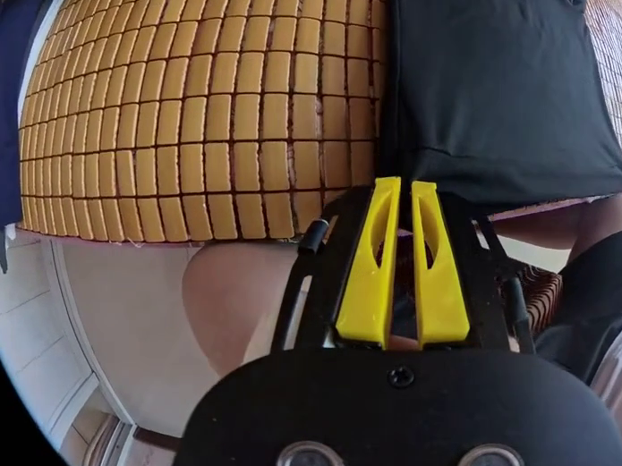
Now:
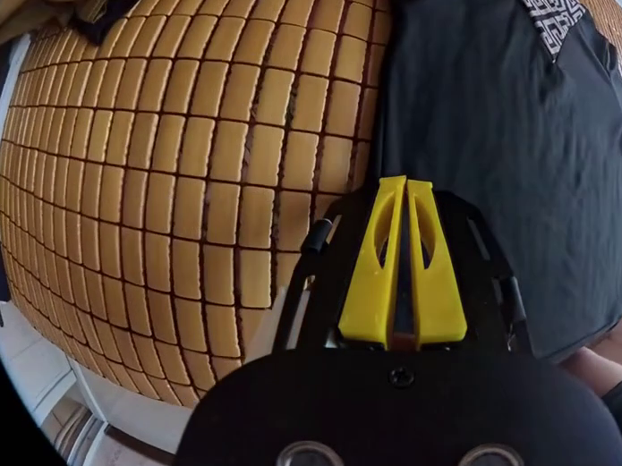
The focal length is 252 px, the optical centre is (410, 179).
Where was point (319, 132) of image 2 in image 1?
out of view
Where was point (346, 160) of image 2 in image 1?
[368, 0]
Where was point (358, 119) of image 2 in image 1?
out of view
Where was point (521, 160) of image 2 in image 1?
[489, 16]
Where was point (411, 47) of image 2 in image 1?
out of view
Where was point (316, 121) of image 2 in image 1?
out of view
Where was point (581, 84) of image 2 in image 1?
out of view
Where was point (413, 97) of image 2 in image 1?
out of view
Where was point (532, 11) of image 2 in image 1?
out of view
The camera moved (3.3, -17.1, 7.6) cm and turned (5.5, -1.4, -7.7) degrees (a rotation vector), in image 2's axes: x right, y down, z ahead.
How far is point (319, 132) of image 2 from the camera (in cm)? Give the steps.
In image 1: out of view, so can't triangulate
Depth ≈ 18.1 cm
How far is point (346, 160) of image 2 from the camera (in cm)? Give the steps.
In image 1: (368, 0)
Lens distortion: too large to triangulate
Depth ≈ 18.9 cm
